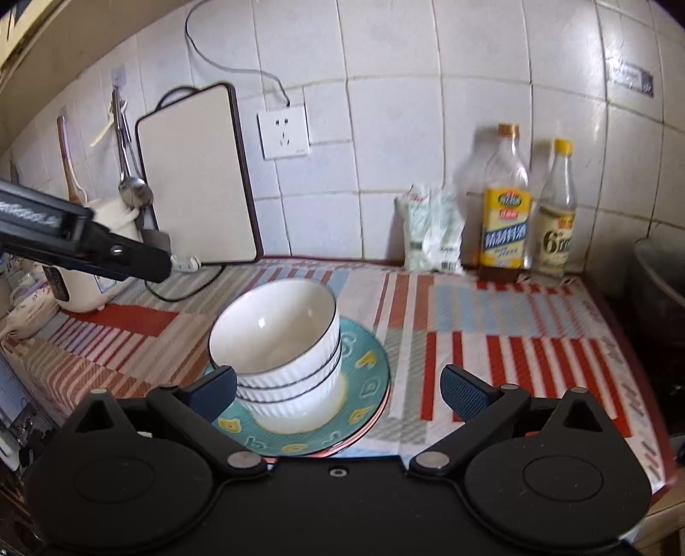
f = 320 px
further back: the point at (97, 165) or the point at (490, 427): The point at (97, 165).
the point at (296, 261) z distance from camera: 621 millimeters.
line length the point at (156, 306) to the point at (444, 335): 514 millimeters.
